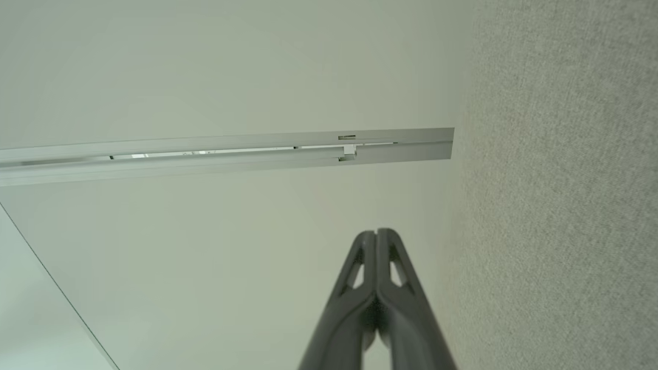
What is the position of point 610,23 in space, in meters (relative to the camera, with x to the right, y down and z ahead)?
(0.128, -0.074, 0.157)

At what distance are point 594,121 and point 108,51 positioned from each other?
73.1 cm

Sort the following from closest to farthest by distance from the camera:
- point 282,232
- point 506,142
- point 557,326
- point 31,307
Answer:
point 557,326, point 506,142, point 282,232, point 31,307

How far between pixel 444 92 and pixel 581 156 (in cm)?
54.8

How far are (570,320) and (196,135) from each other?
699 mm

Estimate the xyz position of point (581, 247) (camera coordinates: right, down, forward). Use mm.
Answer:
(132, 32, 177)

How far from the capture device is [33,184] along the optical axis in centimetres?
78.7

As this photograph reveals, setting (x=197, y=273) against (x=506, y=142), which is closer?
(x=506, y=142)

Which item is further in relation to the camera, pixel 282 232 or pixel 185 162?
pixel 282 232

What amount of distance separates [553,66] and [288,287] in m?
0.855

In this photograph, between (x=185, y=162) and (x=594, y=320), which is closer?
(x=594, y=320)

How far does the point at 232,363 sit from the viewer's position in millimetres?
1111

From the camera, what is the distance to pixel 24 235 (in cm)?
85.1

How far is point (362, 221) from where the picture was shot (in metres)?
0.849

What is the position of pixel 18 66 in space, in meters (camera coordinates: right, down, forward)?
(-0.534, -0.204, 0.675)

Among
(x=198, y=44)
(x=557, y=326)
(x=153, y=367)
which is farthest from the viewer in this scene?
(x=153, y=367)

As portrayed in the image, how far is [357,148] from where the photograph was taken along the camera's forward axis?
75.3 cm

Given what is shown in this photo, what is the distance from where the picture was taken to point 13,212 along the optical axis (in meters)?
0.822

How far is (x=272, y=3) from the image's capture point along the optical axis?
623 mm

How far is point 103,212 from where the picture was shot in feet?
2.715

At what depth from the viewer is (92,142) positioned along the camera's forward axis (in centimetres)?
74.9

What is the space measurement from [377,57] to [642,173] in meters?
0.570

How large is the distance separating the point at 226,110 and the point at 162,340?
72.3 cm
